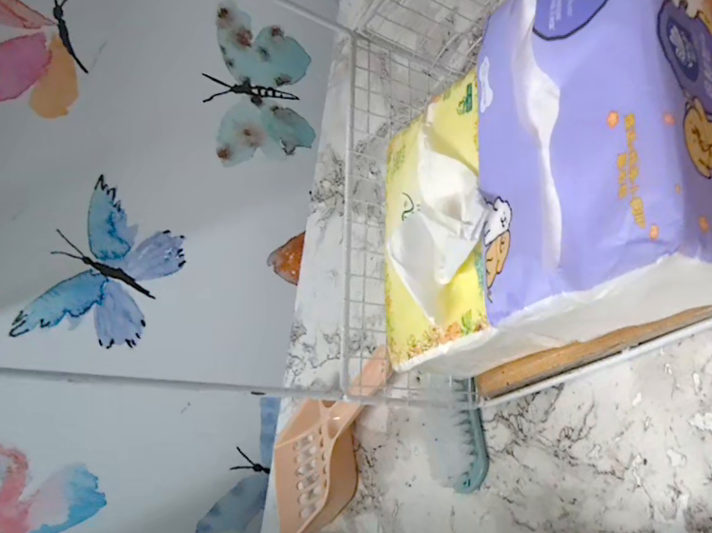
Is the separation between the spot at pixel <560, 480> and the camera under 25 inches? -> Yes
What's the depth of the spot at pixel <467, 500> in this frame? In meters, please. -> Roughly 0.358 meters.
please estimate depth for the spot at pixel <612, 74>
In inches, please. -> The spot at pixel <612, 74> sits about 7.6 inches away.
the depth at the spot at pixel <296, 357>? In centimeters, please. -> Approximately 63.4 centimeters.
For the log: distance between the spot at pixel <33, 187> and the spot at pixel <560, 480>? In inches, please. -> They're about 20.9 inches apart.
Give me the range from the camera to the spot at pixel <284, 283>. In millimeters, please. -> 733 millimeters from the camera.
